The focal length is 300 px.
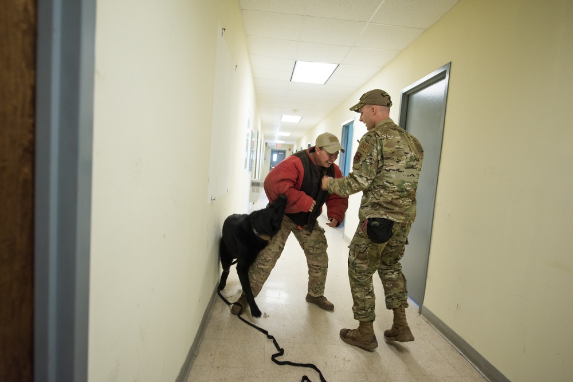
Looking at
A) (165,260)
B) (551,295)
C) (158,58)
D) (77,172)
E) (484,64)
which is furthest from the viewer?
(484,64)

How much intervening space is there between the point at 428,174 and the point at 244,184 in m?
2.89

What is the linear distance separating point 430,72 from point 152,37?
2647 mm

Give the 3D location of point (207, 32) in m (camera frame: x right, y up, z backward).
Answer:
(-0.40, 0.81, -1.53)

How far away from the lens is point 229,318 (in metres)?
2.24

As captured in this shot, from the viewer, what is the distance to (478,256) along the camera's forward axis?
1.94 m

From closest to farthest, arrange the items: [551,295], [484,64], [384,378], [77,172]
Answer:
[77,172]
[551,295]
[384,378]
[484,64]

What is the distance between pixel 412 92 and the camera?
3.19m

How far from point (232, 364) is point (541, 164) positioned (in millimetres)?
1979

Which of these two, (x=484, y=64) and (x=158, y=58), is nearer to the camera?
(x=158, y=58)

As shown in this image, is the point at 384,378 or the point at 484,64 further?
the point at 484,64

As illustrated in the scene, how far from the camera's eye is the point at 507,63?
6.03 feet

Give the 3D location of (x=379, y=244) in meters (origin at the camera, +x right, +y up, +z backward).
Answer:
(0.58, -0.34, -1.89)

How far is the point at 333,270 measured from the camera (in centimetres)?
356

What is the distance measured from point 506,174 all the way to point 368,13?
1.79 metres

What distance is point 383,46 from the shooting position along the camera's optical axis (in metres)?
3.34

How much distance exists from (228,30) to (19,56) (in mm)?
1942

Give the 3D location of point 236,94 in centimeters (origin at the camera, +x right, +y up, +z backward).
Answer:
(-47, 92, -287)

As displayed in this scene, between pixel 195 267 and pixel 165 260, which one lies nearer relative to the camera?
pixel 165 260

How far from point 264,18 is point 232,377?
301 centimetres

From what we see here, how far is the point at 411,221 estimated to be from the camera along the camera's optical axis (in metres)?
1.89

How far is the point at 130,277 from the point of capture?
0.83 metres

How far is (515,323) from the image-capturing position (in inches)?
63.7
